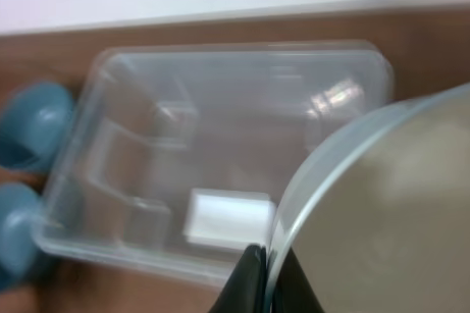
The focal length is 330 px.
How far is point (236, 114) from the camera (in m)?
0.534
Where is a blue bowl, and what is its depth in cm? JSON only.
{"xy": [34, 121], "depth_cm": 61.1}
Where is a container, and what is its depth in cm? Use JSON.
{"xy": [205, 119], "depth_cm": 54.6}
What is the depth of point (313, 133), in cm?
48.6
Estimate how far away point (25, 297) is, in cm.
51.4
